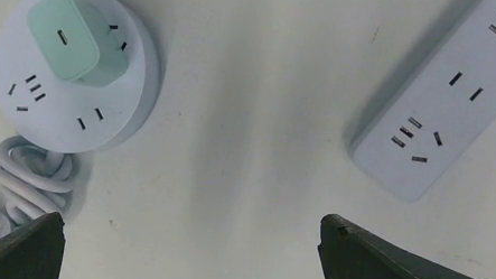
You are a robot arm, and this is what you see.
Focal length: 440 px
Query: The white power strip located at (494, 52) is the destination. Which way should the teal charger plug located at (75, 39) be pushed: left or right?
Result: right
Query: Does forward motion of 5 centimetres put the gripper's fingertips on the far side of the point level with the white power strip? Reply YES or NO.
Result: NO
